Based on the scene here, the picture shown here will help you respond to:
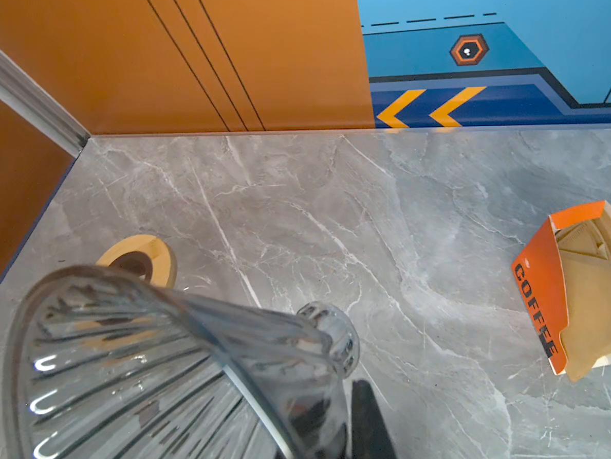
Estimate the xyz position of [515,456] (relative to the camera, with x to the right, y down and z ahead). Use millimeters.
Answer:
(197, 197, 321)

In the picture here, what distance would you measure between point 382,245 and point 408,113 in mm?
214

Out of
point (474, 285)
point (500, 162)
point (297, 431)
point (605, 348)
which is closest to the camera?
point (297, 431)

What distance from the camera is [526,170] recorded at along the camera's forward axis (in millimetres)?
434

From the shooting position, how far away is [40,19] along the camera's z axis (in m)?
0.530

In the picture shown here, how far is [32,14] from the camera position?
0.523m

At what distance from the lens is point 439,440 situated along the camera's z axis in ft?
1.130

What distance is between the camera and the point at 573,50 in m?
0.379

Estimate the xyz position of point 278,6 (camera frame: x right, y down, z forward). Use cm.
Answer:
(-3.3, -26.5, 42.5)

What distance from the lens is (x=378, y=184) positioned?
1.608 ft

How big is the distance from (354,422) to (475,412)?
1.091 ft

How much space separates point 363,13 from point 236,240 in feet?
1.091

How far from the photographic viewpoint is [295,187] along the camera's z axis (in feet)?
1.742

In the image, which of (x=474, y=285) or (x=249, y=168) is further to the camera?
(x=249, y=168)

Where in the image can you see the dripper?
(138,383)

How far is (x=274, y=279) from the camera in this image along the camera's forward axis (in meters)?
0.474

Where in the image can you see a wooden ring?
[138, 257]

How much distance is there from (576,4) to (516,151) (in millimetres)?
173

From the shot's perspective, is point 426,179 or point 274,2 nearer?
point 274,2
